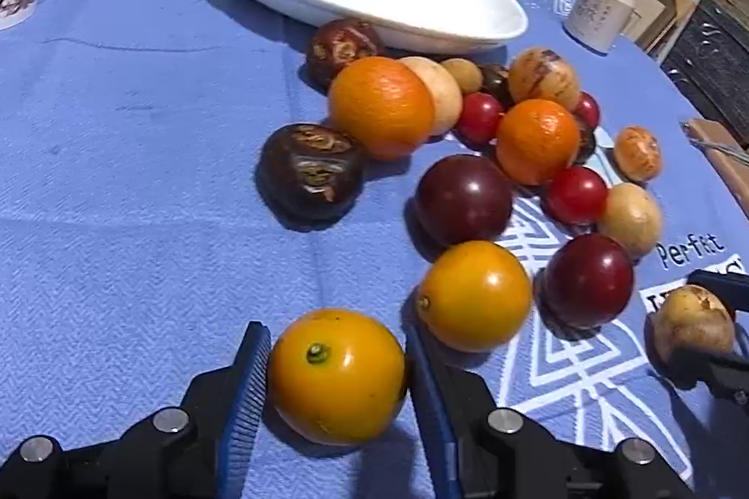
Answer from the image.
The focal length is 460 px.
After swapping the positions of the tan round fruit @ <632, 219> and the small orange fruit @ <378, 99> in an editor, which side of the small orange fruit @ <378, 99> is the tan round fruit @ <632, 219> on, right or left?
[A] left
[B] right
[A]
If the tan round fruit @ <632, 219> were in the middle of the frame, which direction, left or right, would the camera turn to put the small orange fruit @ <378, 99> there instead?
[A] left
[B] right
[A]
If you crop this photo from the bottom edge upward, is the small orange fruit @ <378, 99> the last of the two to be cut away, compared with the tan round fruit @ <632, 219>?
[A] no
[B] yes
[B]
